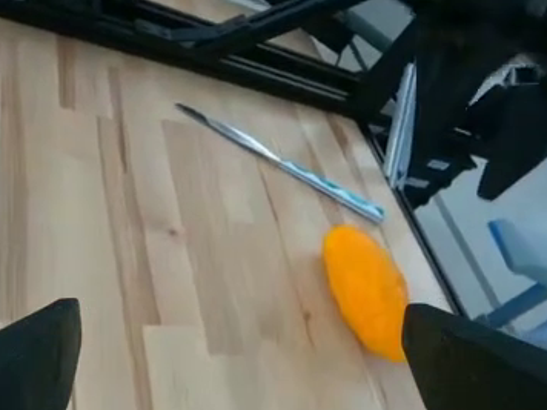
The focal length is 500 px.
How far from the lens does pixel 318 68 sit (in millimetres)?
619

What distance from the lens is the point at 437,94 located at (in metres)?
0.289

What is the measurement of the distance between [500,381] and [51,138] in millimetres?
336

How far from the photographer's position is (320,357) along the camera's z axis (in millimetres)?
362

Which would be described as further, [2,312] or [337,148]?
[337,148]

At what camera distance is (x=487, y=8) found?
0.248 m

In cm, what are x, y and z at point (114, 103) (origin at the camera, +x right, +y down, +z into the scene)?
(-13.4, -8.5, 40.8)

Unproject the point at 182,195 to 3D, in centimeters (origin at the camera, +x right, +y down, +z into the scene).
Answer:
(-7.2, -0.7, 38.5)

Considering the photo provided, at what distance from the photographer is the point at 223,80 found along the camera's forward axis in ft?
1.715

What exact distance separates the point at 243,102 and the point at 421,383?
0.445 m

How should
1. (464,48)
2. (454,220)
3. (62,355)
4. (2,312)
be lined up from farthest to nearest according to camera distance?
(454,220)
(464,48)
(2,312)
(62,355)

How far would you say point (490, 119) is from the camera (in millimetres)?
759

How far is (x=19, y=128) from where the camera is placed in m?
0.334

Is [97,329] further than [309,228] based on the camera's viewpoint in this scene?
No

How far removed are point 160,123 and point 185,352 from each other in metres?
0.209

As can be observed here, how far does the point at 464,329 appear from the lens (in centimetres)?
9.5

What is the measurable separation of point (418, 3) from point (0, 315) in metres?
0.275

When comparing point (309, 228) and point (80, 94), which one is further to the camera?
point (309, 228)

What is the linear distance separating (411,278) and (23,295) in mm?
352

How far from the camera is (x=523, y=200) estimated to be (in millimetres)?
3101

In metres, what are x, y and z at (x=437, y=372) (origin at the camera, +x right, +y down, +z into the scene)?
(0.031, 0.032, 0.099)

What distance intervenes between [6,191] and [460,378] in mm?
291

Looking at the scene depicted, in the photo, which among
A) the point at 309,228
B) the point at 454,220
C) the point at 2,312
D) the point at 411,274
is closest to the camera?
the point at 2,312
